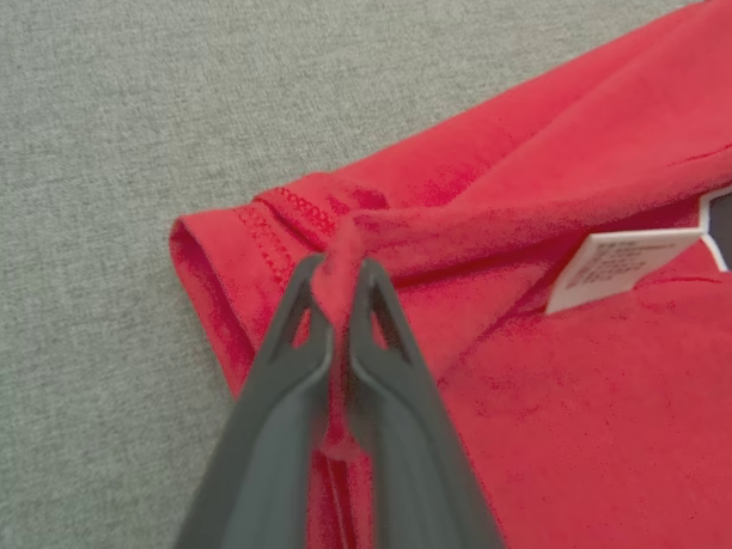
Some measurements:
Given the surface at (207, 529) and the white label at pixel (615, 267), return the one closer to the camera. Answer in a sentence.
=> In the comparison between the surface at (207, 529) and the white label at pixel (615, 267), the closer to the camera is the surface at (207, 529).
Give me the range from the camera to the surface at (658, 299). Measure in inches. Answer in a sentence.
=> From where the picture was taken, the surface at (658, 299) is about 6.3in away.
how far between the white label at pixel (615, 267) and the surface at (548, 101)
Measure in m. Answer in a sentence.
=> The distance separating the white label at pixel (615, 267) and the surface at (548, 101) is roughly 0.067m.
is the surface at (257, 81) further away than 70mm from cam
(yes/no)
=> Yes.
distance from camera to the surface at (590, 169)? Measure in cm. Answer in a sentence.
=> The camera is separated from the surface at (590, 169) by 16.4cm.
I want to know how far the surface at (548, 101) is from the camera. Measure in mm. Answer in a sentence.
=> In this image, the depth of the surface at (548, 101) is roughly 184mm.
